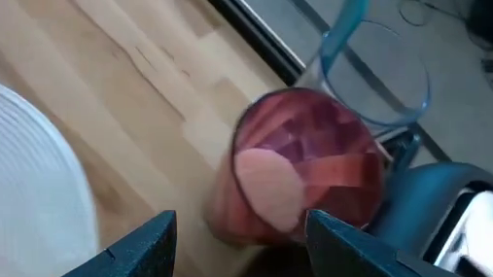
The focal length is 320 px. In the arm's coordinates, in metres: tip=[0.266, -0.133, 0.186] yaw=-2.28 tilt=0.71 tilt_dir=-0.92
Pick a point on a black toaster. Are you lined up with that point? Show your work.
Black toaster: pixel (464, 224)
Spot straight below the gripper: (193, 265)
Error right in the picture ≈ 0.116 m
Error up in the picture ≈ 0.011 m
Picture right, in the arm's axes = (cos(yaw), sin(yaw)) = (cos(-2.28), sin(-2.28)) = (-0.651, -0.759)
Picture up, in the arm's axes = (-sin(yaw), cos(yaw)) = (0.759, -0.651)
Move = error right × picture right + error up × picture up = 0.116 × (-0.651, -0.759) + 0.011 × (0.759, -0.651) = (-0.067, -0.095) m
New position = tip + move = (0.266, -0.133) + (-0.067, -0.095) = (0.199, -0.228) m
Length of the move = √((-0.067)² + (-0.095)²) = 0.116 m
Lined up (within 0.02 m)? 0.116 ≥ 0.02, so no
